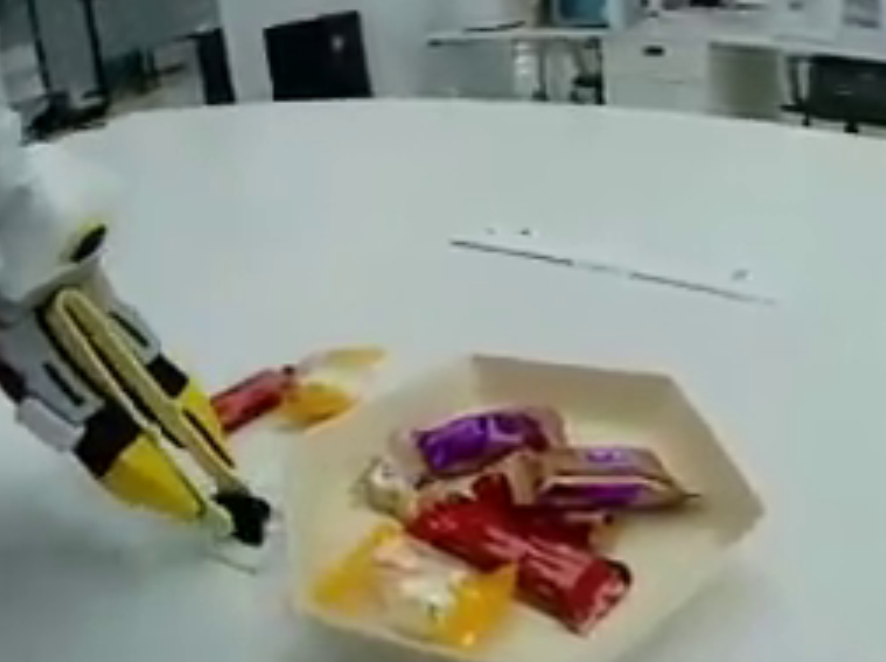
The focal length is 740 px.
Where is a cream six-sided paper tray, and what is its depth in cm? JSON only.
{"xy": [614, 408], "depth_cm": 38.6}
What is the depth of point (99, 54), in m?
5.11
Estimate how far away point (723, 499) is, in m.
0.31
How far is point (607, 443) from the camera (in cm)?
37.9
